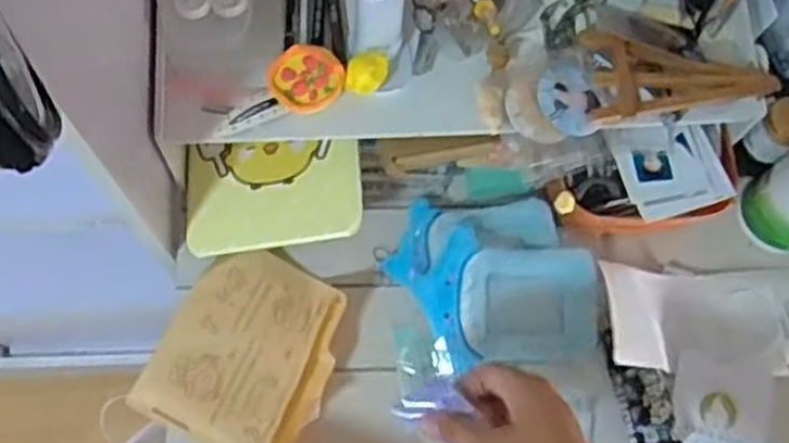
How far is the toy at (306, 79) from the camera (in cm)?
63.0
